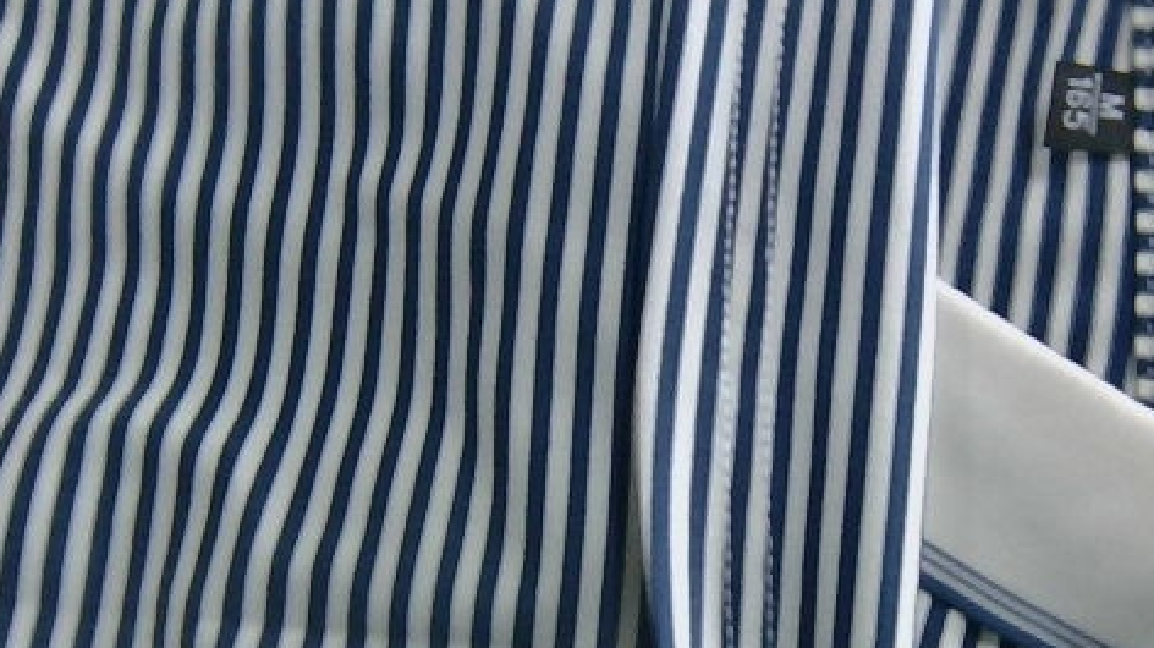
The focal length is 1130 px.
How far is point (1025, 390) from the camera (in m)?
0.169
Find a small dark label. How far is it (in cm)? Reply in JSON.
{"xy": [1091, 99], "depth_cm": 18.1}
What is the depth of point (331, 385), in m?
0.180
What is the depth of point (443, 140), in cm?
18.5
